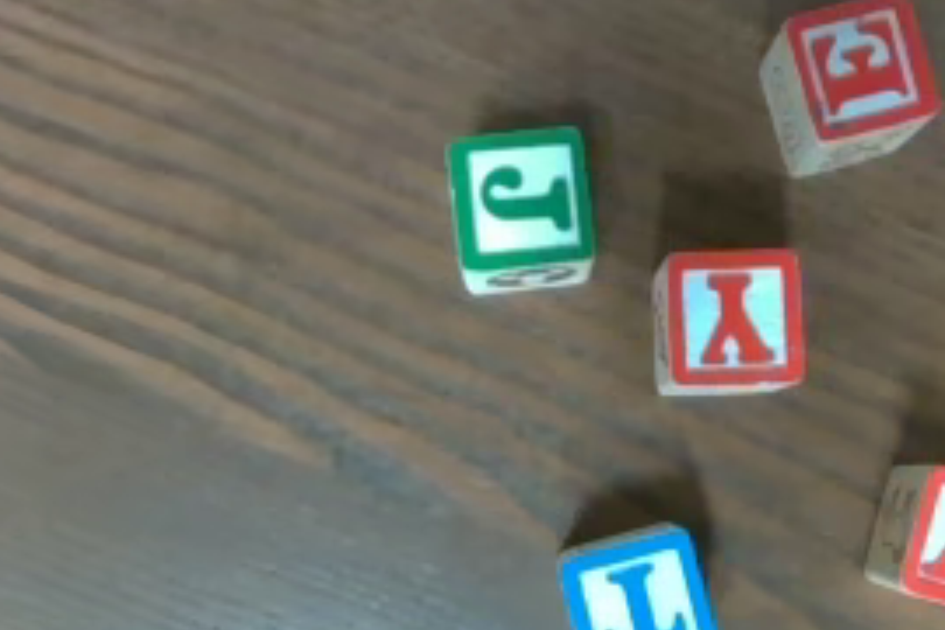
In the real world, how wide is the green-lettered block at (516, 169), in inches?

Approximately 1.2 in.

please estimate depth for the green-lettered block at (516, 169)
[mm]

Maybe 251 mm.

